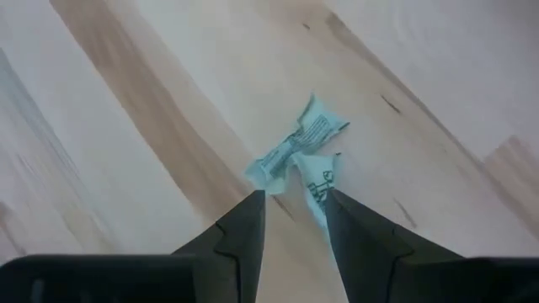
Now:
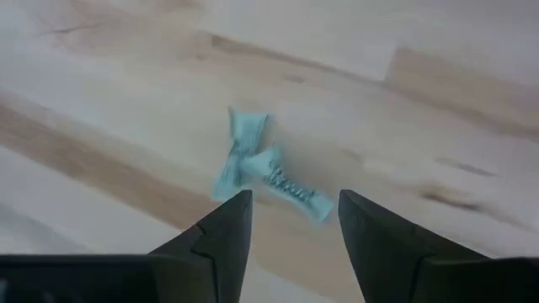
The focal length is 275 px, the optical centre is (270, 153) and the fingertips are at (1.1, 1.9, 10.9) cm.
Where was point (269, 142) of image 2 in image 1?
[332, 150]
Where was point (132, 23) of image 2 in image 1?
out of view
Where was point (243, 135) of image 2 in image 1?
[311, 129]
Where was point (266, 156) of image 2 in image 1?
[322, 162]
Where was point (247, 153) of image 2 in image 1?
[304, 148]
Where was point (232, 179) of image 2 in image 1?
[272, 166]
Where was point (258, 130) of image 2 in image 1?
[329, 132]
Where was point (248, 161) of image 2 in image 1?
[302, 157]
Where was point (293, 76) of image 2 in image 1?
[390, 100]
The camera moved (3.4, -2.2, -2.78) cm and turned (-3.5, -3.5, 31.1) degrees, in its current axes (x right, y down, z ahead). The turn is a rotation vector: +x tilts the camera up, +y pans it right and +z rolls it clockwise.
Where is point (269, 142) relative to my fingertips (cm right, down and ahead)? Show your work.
Same point in image 1: (332, 150)
Lens distortion: small
Without the rotation = (332, 150) rotated by (3.5, 3.5, -31.1) degrees = (334, 97)
Shift in x = 334 - 269 = 65 px
Pixels from centre = 334 - 270 = 64 px
Depth = (focal length · move right - pixels from centre · move ahead) / shift = (275 · 3.4 - 64 · (-2.78)) / 65 = (935 - (-177.92)) / 65 = 1112.92 / 65 = 17.1 cm
Right of the camera = (x - centre x) · depth / focal length = (269 - 270) · 17.1 / 275 = -0.1 cm
Down from the camera = (y - centre y) · depth / focal length = (142 - 153) · 17.1 / 275 = -0.7 cm
Offset = (right, down, depth) - fingertips = (-0.1, -0.7, 17.1) - (1.1, 1.9, 10.9) = (-1.2, -2.6, 6.2) cm
Would closing now pinch that exact spot? no
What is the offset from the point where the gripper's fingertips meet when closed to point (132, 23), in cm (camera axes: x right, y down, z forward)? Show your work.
Same point in image 1: out of view, so can't triangulate
Depth ≈ 19.5 cm
Right of the camera ≈ -9.9 cm
Down from the camera ≈ -9.4 cm
Offset = (right, down, depth) - fingertips = (-9.9, -9.4, 19.5) - (1.1, 1.9, 10.9) = (-11.0, -11.3, 8.6) cm
Would closing now pinch that exact spot? no
